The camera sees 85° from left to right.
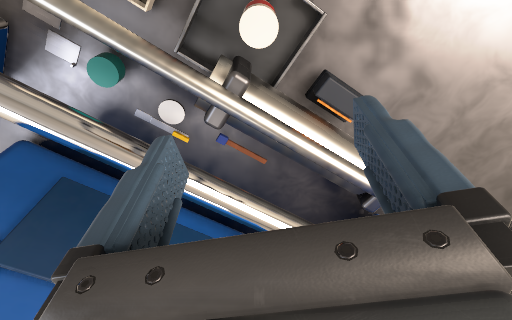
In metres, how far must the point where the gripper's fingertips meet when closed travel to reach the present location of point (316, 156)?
0.343

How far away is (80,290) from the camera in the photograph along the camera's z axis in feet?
0.215

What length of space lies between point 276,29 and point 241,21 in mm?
49

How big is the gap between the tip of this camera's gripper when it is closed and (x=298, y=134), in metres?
0.324

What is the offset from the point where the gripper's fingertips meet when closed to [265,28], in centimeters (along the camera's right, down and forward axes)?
(0.9, -16.9, 23.2)

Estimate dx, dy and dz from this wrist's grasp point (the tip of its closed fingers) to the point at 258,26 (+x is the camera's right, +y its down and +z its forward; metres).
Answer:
(-0.001, -0.171, 0.231)

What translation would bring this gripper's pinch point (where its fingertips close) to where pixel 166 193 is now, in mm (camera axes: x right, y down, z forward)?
(-47, 27, -19)

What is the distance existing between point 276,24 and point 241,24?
0.048 meters

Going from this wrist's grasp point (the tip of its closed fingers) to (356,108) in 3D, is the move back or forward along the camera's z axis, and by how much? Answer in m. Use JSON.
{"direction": "back", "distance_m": 0.021}

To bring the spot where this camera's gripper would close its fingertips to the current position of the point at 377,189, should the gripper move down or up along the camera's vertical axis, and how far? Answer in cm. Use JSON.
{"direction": "down", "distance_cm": 2.3}

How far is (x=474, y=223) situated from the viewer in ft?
0.224

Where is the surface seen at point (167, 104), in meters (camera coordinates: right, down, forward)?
(-0.173, -0.108, 0.549)

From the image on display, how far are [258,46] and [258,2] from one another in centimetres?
5.9

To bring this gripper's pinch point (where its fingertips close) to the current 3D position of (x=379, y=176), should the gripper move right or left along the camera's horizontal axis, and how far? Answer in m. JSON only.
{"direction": "right", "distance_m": 0.047}

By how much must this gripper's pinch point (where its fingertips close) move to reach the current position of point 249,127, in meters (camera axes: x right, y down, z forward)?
(-0.015, -0.045, 0.332)

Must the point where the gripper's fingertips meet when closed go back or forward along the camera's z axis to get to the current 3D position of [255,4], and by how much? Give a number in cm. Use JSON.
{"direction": "forward", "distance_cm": 23.1}

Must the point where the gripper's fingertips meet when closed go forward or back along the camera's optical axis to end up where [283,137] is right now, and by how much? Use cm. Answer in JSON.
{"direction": "forward", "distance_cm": 30.8}

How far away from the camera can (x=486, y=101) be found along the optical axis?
1.788 ft

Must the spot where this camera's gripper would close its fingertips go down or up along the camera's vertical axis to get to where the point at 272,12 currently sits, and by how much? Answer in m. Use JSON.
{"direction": "up", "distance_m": 0.185}

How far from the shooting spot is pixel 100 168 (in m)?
0.647
